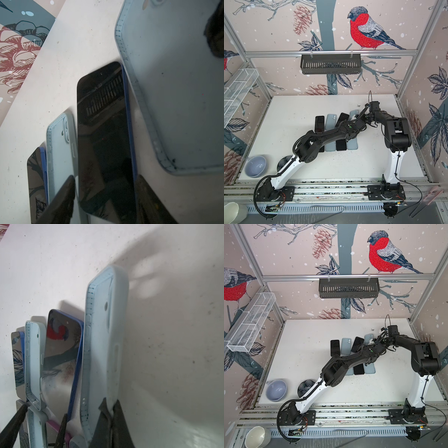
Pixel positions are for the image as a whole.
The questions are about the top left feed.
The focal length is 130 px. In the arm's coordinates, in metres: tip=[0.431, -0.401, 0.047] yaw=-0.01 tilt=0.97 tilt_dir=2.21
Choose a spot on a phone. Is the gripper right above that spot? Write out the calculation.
Phone: pixel (103, 135)
Spot straight below the gripper: (124, 174)
Gap right in the picture ≈ -0.023 m
Gap up in the picture ≈ 0.035 m
Picture right, in the arm's axes = (cos(yaw), sin(yaw)) = (cos(-0.01), sin(-0.01)) = (1.000, -0.010)
Picture up, in the arm's axes = (-sin(yaw), cos(yaw)) = (0.010, 1.000)
Move = gap right × picture right + gap up × picture up = -0.023 × (1.000, -0.010) + 0.035 × (0.010, 1.000) = (-0.023, 0.035) m
Target = tip + move = (0.431, -0.401) + (-0.023, 0.035) = (0.408, -0.366) m
Distance to move = √((-0.023)² + 0.035²) = 0.042 m
Lined up (within 0.02 m)? 0.042 ≥ 0.02, so no
